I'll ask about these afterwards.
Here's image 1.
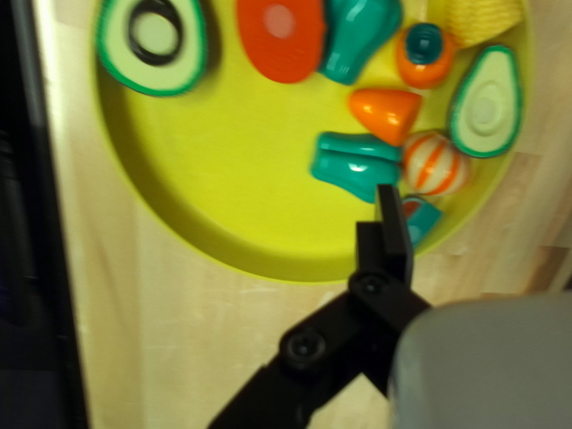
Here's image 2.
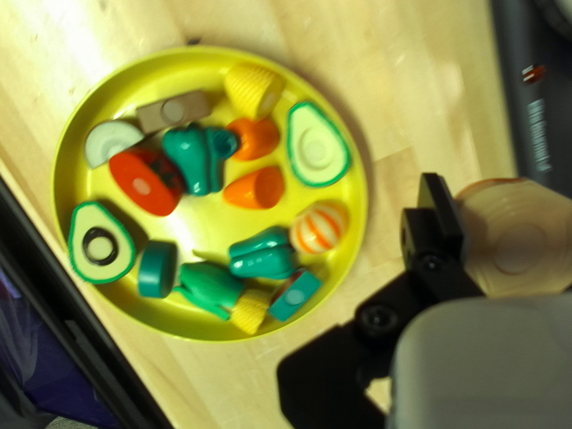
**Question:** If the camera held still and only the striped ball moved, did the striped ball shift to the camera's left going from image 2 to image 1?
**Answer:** No

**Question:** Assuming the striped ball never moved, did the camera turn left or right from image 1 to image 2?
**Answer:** Right

